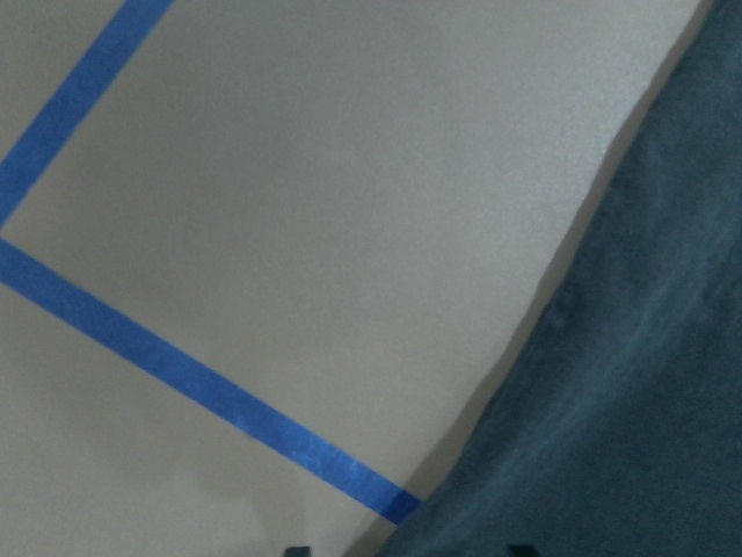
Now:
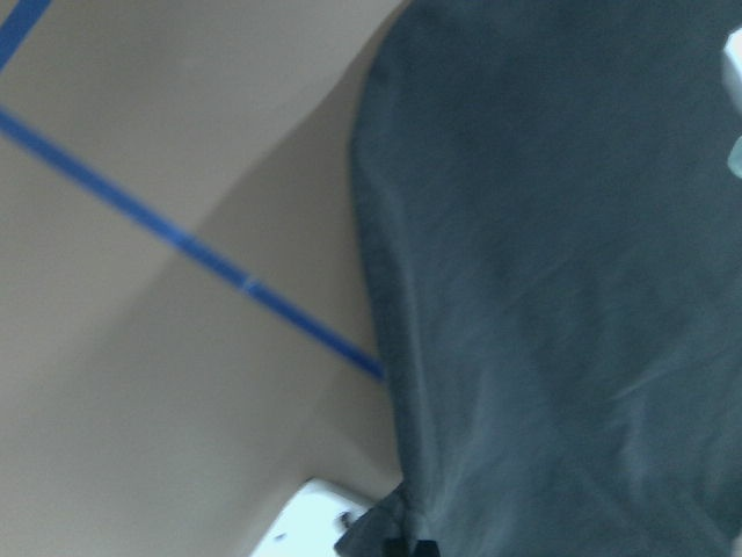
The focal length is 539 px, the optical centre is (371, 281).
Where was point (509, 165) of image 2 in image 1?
out of view
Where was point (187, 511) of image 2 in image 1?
out of view
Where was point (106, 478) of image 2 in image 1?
out of view
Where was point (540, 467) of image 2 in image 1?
out of view
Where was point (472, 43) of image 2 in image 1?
out of view
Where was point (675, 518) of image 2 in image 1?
out of view
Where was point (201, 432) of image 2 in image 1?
out of view
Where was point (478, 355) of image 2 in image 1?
out of view
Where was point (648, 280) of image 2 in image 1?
out of view
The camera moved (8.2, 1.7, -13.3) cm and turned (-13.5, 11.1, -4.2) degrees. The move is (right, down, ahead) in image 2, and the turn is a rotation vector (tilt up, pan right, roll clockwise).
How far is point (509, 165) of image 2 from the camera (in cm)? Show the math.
Match in image 1: out of view, so can't triangulate
Estimated depth ≈ 30.0 cm
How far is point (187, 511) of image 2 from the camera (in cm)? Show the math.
Match in image 1: out of view, so can't triangulate
Estimated depth ≈ 33.3 cm
